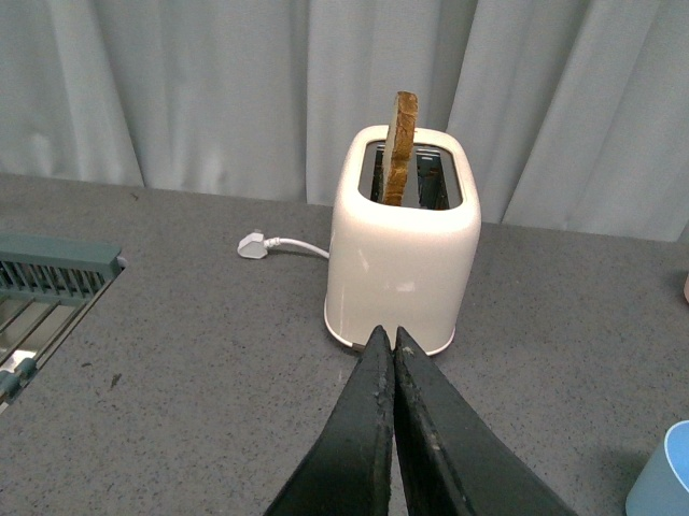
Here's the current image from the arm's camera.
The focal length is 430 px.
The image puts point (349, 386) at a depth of 77 millimeters.
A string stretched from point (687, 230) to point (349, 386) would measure 764 millimeters.
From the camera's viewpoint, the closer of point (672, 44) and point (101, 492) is point (101, 492).
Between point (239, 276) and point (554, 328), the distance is 372 millimeters.
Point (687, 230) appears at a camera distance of 638 millimeters.
